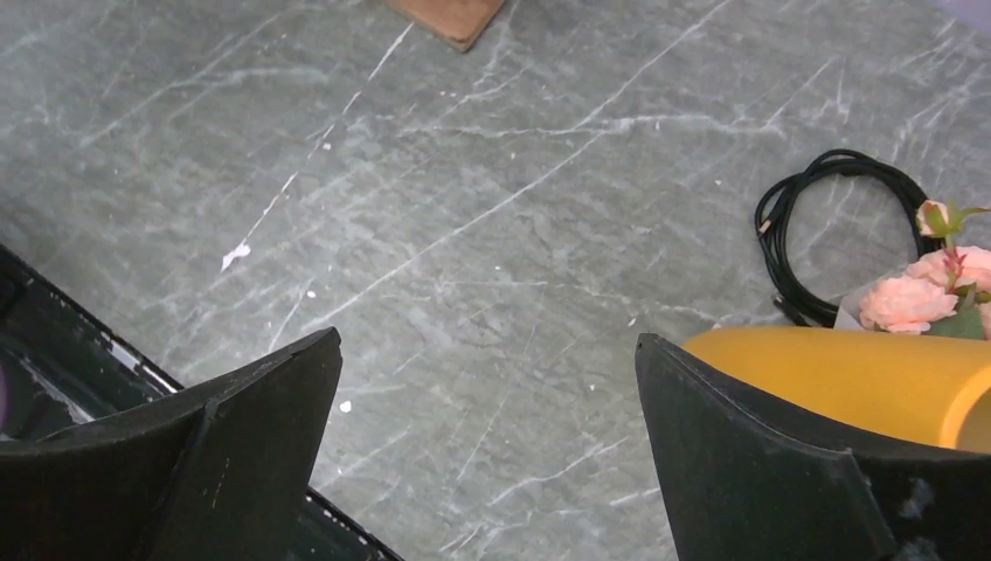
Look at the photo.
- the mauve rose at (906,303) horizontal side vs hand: right
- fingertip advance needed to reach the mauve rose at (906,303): 15.4 cm
